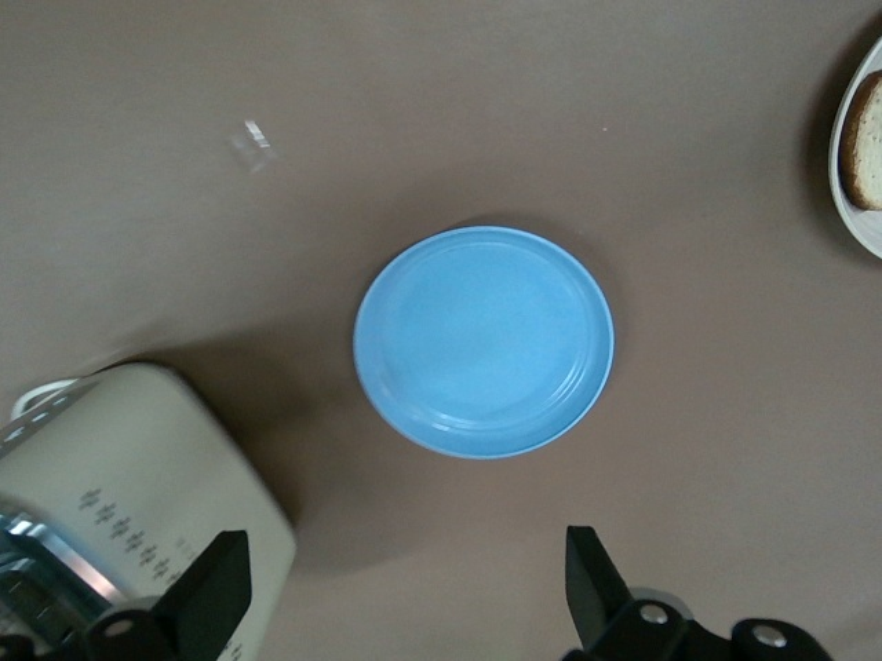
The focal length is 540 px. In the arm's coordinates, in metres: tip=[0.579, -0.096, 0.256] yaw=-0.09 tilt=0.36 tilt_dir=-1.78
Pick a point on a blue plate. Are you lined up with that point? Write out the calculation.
Blue plate: at (485, 327)
Going straight down, the gripper lands at: (445, 268)
Gap right in the image ≈ 0.030 m
Gap up in the image ≈ -0.048 m
Image right, in the arm's axes = (cos(yaw), sin(yaw)) = (cos(-0.09), sin(-0.09)) = (0.996, -0.090)
Image up, in the arm's axes = (-sin(yaw), cos(yaw)) = (0.090, 0.996)
Move = gap right · image right + gap up · image up = 0.030 · (0.996, -0.090) + (-0.048) · (0.090, 0.996) = (0.026, -0.051) m
Goal = tip + move = (0.579, -0.096) + (0.026, -0.051) = (0.605, -0.147) m
Distance to move = √(0.026² + (-0.051)²) = 0.057 m
Lined up (within 0.02 m)? 0.057 ≥ 0.02, so no
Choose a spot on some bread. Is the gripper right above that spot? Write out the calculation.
Bread: at (862, 131)
Going straight down, the gripper lands at: (445, 268)
Gap right in the image ≈ 0.272 m
Gap up in the image ≈ 0.091 m
Image right, in the arm's axes = (cos(yaw), sin(yaw)) = (cos(-0.09), sin(-0.09)) = (0.996, -0.090)
Image up, in the arm's axes = (-sin(yaw), cos(yaw)) = (0.090, 0.996)
Move = gap right · image right + gap up · image up = 0.272 · (0.996, -0.090) + 0.091 · (0.090, 0.996) = (0.279, 0.066) m
Goal = tip + move = (0.579, -0.096) + (0.279, 0.066) = (0.858, -0.030) m
Distance to move = √(0.279² + 0.066²) = 0.287 m
Lined up (within 0.02 m)? 0.287 ≥ 0.02, so no
